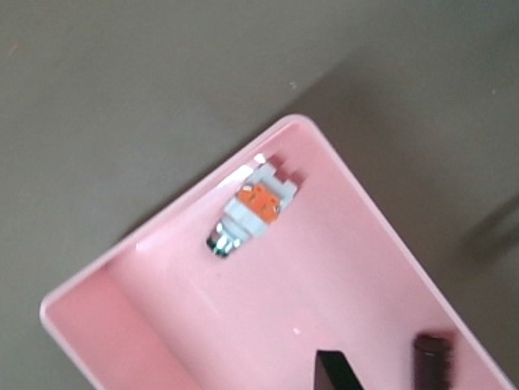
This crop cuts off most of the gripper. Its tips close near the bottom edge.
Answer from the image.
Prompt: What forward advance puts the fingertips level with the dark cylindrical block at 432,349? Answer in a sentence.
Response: The axial distance from the jaws to the dark cylindrical block at 432,349 is 25.9 cm.

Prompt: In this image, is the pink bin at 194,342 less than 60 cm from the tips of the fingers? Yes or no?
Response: yes

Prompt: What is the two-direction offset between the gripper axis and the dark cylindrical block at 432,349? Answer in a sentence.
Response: The alignment correction needed for the dark cylindrical block at 432,349 in the gripper's frame is 20.4 cm to the right and 9.8 cm down.

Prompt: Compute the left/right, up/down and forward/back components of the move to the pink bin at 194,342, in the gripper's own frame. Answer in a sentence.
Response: In gripper coordinates, the offset from the fingertips to the pink bin at 194,342 is 1.5 cm to the right, 11.5 cm down and 31.5 cm forward.

